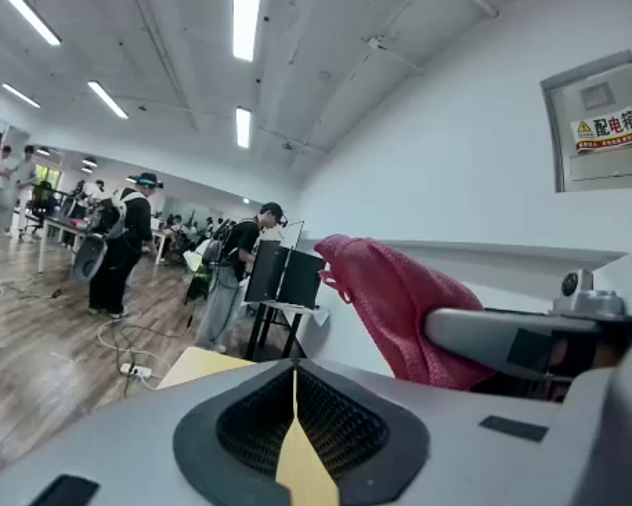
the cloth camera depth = 0.14 meters
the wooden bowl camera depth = Not in the image
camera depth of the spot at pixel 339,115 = 2.58 meters
